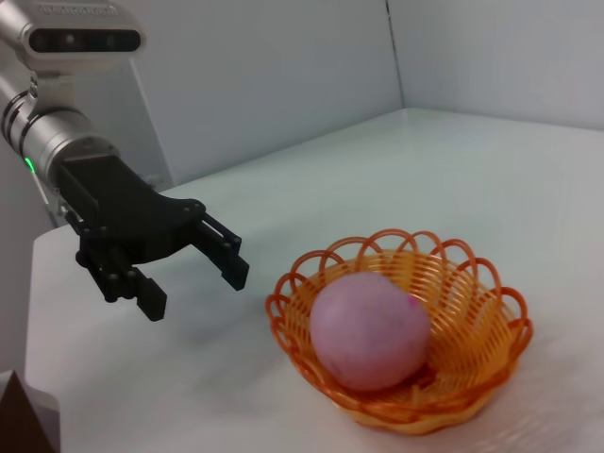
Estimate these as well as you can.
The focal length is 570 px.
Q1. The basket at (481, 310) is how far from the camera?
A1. I'd estimate 319 millimeters.

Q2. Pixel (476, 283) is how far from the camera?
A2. I'd estimate 328 millimeters.

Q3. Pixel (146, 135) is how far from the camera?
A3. I'd estimate 868 millimeters.

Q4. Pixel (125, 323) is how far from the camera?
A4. I'd estimate 464 millimeters.

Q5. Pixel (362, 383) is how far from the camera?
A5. I'd estimate 292 millimeters.

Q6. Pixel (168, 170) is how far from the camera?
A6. I'd estimate 860 millimeters.

